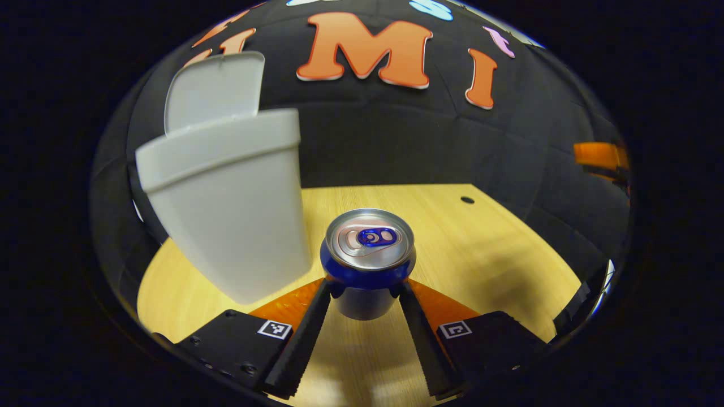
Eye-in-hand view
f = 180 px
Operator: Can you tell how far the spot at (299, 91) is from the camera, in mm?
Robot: about 357 millimeters
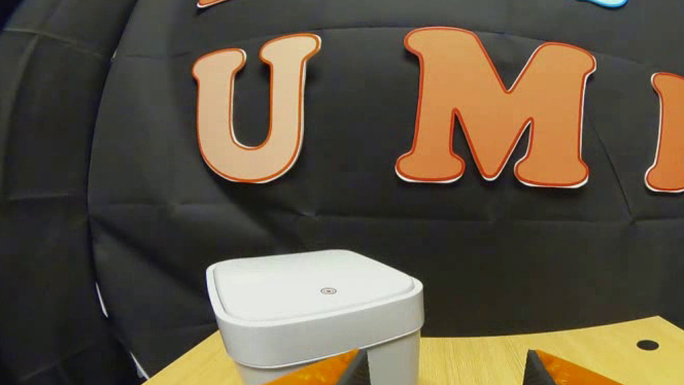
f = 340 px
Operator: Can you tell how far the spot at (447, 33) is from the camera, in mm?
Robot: about 523 millimeters
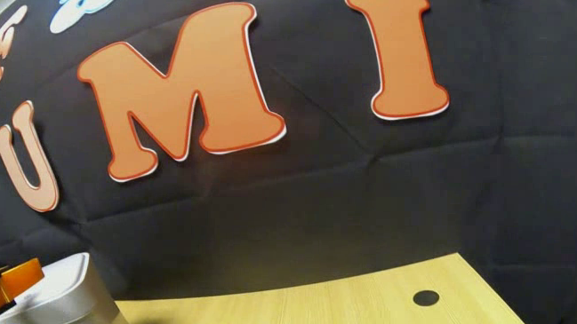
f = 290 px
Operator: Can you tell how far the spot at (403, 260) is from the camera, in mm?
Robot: about 638 millimeters
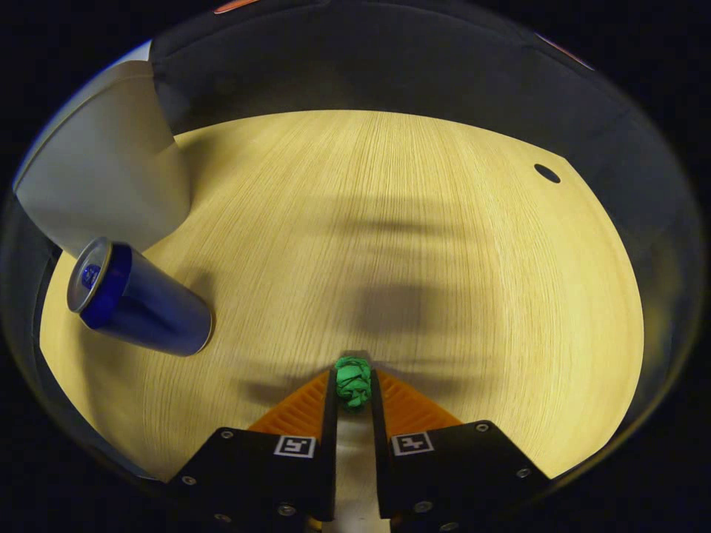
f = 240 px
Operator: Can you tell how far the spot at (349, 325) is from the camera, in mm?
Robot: about 164 millimeters
